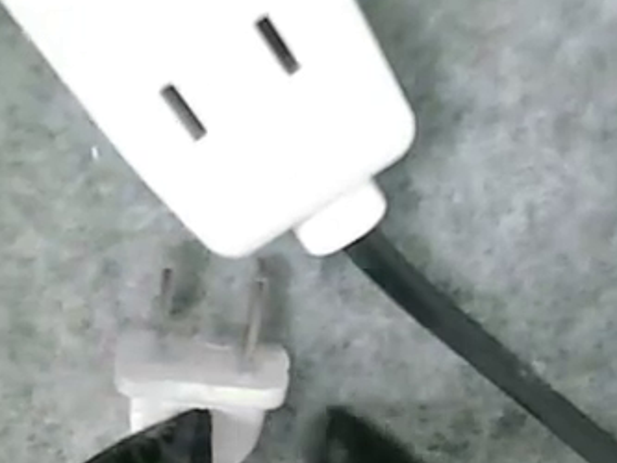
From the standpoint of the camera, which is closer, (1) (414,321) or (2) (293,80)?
(2) (293,80)

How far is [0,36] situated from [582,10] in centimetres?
6.8

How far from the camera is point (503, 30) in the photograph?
0.103m

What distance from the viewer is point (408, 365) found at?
0.119 meters

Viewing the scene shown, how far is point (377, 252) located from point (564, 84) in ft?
0.099

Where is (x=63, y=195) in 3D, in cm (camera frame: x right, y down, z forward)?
(-3.2, -0.5, 10.7)

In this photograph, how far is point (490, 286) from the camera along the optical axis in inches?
4.51

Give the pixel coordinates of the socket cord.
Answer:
[571,430]

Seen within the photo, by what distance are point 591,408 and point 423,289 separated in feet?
0.107

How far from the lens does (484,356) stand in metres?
0.118

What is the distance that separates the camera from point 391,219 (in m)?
0.111

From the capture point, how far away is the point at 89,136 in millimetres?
105

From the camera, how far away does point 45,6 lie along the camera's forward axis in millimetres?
82

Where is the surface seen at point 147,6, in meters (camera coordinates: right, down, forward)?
(-0.016, -0.022, 0.083)

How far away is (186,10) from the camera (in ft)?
0.274

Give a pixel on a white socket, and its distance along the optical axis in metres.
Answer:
(184, 39), 0.084 metres

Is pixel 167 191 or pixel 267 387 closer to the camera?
pixel 167 191

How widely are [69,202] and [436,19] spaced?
51 mm
